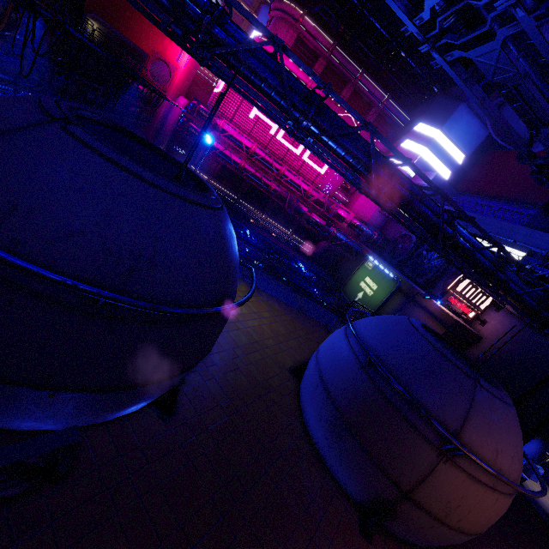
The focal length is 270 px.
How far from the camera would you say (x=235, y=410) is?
860 cm

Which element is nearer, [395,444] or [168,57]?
[395,444]

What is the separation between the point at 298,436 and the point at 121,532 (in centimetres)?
575

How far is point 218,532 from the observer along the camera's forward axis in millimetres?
5711

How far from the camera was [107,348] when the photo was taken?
14.8 feet

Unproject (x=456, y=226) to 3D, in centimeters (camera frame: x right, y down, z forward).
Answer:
(1034, -275, 1557)

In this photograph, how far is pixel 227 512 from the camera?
20.1 ft

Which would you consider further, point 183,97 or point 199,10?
point 183,97

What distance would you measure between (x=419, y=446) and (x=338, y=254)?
3378 centimetres

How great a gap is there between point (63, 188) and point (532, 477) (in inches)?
1196

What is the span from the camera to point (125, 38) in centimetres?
3975

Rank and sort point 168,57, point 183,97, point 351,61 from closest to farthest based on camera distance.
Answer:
1. point 351,61
2. point 168,57
3. point 183,97

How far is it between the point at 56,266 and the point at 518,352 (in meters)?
25.7

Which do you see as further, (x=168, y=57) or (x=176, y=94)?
(x=176, y=94)

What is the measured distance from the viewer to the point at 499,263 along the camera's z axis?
1691 centimetres

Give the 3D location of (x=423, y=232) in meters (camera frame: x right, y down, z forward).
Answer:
(7.86, -2.24, 14.49)

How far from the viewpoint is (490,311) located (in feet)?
72.1

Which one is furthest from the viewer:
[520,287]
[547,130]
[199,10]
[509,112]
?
[509,112]

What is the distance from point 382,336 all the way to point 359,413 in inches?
105

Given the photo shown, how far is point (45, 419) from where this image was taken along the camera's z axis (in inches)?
191

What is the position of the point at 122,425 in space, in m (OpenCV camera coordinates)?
(-3.48, 3.46, 6.27)

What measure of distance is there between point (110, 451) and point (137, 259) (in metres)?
4.27

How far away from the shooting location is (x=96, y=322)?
4.30 m
